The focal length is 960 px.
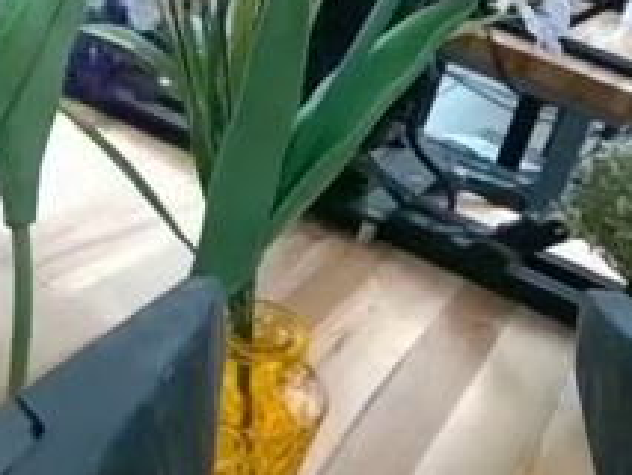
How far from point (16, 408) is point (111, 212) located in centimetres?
61.7

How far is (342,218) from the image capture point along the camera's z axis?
2.479 ft

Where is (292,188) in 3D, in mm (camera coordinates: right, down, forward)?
(-6, -12, 230)

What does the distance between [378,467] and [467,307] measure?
21.9 centimetres

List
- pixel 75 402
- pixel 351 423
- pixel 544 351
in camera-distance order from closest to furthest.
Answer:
pixel 75 402 < pixel 351 423 < pixel 544 351

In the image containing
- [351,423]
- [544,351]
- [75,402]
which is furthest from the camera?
[544,351]

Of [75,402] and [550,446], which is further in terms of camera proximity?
[550,446]

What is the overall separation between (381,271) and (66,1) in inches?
18.98

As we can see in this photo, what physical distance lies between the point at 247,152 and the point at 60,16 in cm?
6.8

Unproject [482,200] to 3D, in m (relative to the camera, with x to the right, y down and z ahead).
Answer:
(0.151, -0.035, 0.874)

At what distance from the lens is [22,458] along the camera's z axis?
0.220 feet

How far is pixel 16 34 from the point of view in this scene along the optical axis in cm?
23.7

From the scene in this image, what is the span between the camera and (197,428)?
0.098 m

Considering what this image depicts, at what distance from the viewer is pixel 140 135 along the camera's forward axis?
0.818 metres

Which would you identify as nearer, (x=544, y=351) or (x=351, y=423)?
(x=351, y=423)

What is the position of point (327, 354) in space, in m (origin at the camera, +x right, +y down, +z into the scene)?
(0.007, 0.070, 0.589)

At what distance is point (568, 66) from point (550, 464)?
1.186m

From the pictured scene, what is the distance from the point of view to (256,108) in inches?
8.66

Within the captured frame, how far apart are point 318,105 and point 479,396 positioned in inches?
15.79

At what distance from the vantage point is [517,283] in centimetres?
72.5

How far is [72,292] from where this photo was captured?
571mm

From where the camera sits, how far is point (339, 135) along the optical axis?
230 mm
